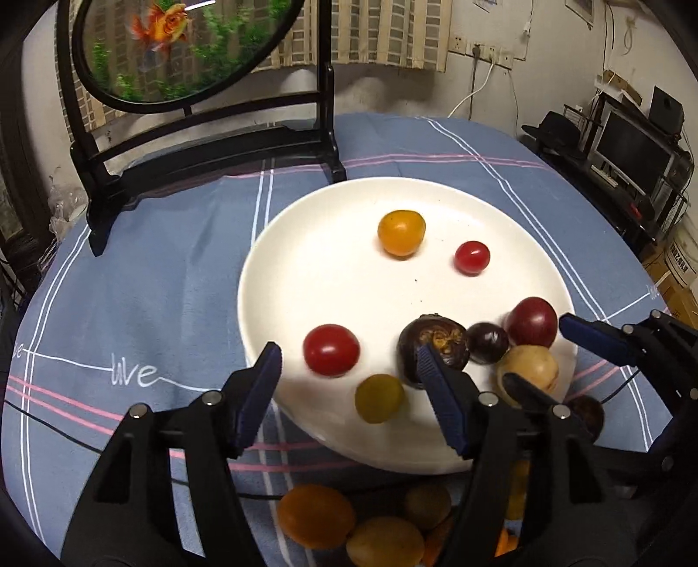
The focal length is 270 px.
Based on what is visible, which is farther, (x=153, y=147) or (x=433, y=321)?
(x=153, y=147)

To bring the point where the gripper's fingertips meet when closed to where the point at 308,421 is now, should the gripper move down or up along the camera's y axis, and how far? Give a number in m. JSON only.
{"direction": "down", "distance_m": 0.033}

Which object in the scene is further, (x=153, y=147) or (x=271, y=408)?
(x=153, y=147)

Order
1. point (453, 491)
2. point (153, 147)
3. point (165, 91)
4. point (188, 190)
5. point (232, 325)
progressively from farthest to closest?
point (153, 147) → point (188, 190) → point (165, 91) → point (232, 325) → point (453, 491)

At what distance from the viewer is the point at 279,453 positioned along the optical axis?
0.418ft

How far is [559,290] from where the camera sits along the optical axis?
0.569 feet

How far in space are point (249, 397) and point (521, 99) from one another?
1383 millimetres

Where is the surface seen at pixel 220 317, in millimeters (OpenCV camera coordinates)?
(-96, 30, 182)

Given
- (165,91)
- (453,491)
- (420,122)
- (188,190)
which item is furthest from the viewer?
(420,122)

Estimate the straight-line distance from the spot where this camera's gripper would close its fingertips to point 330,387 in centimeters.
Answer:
3.6

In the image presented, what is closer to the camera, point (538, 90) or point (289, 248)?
point (289, 248)

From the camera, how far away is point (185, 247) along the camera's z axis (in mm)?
227

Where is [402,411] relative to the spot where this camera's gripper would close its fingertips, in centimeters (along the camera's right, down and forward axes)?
(3.2, 4.4, 0.9)

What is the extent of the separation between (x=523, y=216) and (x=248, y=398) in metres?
0.325

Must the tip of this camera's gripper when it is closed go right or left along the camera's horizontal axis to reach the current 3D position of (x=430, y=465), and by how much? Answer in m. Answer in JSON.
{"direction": "right", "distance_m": 0.038}

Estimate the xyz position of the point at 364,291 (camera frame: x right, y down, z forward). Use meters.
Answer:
(0.012, 0.011, 0.200)

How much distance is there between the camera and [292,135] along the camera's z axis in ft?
0.979

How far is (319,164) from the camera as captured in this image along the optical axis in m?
0.342

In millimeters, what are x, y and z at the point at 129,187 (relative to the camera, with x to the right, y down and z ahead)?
(-305, -125, 264)

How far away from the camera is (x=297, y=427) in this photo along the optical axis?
13.8 centimetres

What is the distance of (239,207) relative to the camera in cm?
27.5

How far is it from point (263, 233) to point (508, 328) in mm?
189

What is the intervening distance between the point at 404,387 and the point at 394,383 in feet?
0.068

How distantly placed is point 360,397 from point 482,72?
120.0 cm

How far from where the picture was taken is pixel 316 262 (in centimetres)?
21.2

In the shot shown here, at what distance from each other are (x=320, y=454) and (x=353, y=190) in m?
0.218

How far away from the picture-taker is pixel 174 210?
271 millimetres
